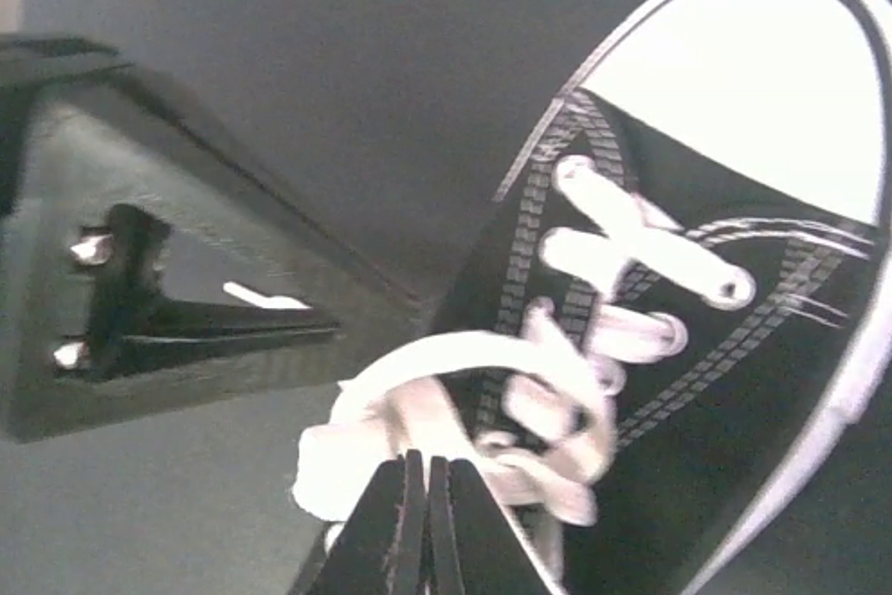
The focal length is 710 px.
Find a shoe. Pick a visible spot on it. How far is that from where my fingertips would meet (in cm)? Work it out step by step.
Where the fingertips would meet: at (427, 496), depth: about 9.6 cm
Shoe: at (676, 307), depth: about 14.9 cm
Forward = object depth - fingertip depth = 14.9 - 9.6 = 5.3 cm
Right of the fingertips: about 5.4 cm
Down from the fingertips: about -2.1 cm
Straight-line distance = sqrt(forward^2 + right^2 + down^2) = sqrt(5.3^2 + 5.4^2 + (-2.1)^2) = 7.9 cm
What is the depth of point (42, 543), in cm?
24.3
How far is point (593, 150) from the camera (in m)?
0.158
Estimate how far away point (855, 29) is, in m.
0.145
